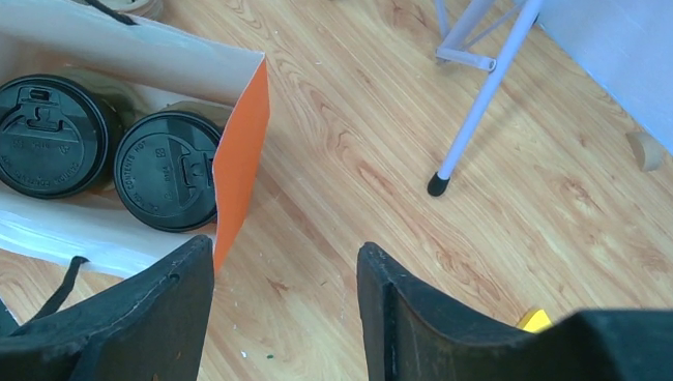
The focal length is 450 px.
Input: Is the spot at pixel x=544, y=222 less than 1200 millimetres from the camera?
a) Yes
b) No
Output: a) Yes
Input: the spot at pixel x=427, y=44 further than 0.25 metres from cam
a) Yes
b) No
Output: a) Yes
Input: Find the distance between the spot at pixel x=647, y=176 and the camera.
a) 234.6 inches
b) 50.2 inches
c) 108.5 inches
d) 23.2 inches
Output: d) 23.2 inches
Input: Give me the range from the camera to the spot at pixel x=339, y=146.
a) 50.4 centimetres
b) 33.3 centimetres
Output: a) 50.4 centimetres
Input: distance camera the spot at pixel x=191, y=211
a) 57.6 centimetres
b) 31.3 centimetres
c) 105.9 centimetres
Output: b) 31.3 centimetres
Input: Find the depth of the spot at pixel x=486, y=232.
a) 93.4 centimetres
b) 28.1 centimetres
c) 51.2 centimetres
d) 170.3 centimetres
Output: c) 51.2 centimetres
